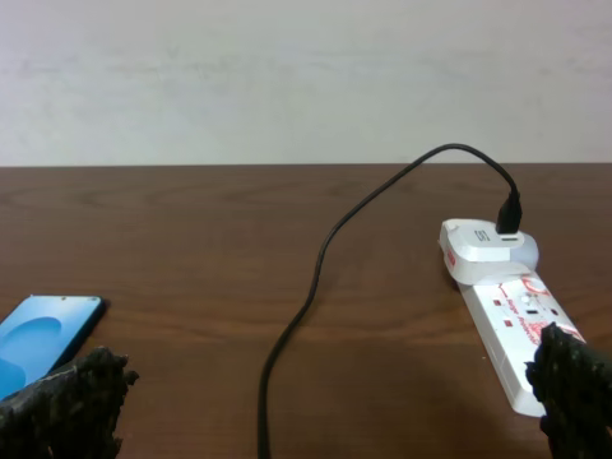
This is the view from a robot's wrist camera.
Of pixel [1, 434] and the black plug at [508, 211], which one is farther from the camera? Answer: black plug at [508, 211]
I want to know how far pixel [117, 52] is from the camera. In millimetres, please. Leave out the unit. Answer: 542
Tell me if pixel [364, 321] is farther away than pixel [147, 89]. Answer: No.
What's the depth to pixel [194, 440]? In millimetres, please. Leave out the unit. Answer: 254
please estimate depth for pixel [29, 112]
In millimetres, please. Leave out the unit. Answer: 592
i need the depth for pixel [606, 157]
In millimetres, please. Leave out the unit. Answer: 585
